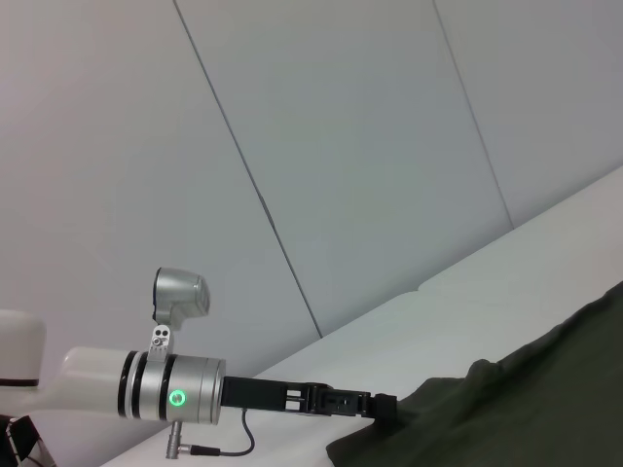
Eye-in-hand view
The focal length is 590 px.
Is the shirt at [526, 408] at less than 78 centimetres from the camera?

Yep

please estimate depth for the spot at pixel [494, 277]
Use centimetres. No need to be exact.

81

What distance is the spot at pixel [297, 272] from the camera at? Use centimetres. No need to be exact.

89

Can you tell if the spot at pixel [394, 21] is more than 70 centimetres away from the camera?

Yep

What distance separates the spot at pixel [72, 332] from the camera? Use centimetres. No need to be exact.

78

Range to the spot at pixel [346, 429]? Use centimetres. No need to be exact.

59

